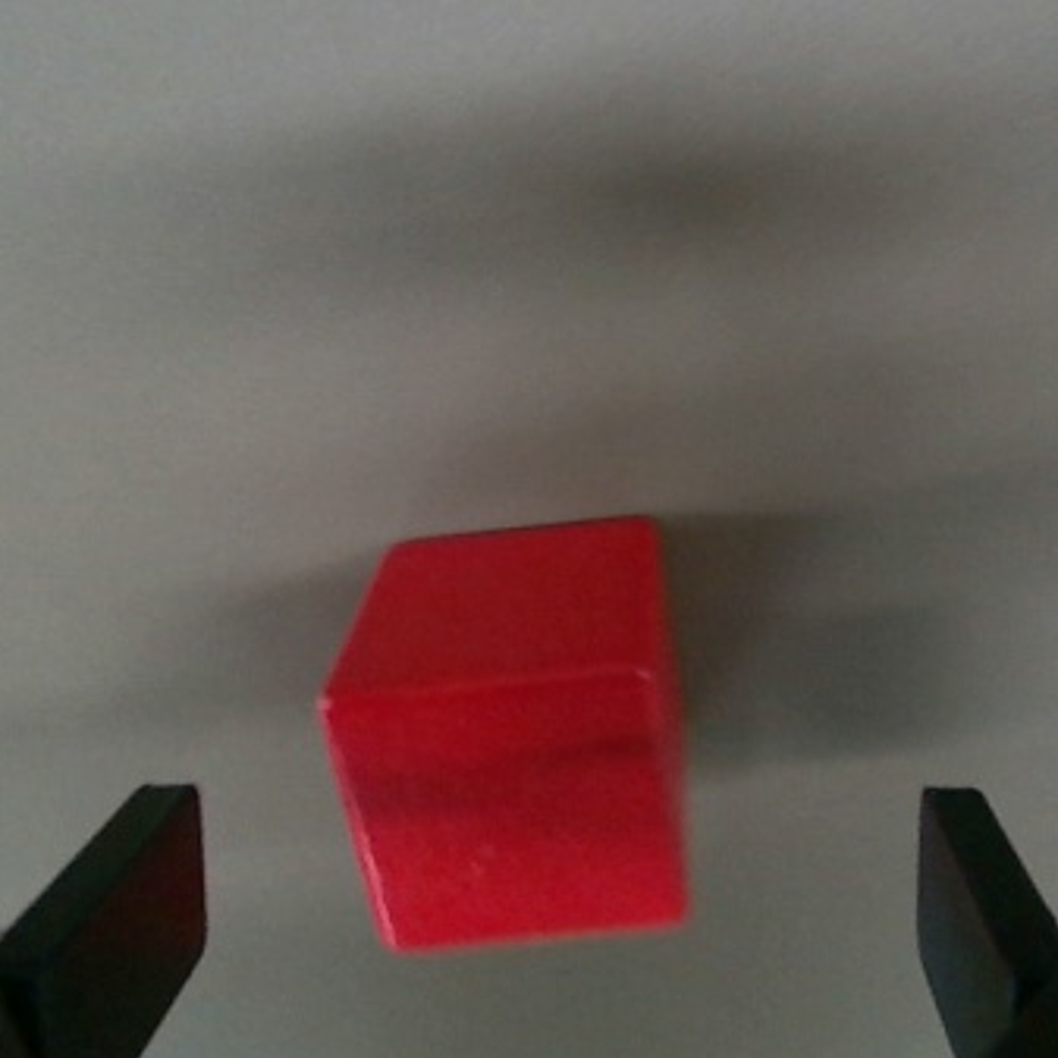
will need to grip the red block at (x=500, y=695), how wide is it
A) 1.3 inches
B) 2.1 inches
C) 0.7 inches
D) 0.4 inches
B

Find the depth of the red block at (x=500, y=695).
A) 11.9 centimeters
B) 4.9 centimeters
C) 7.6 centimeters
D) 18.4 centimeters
D

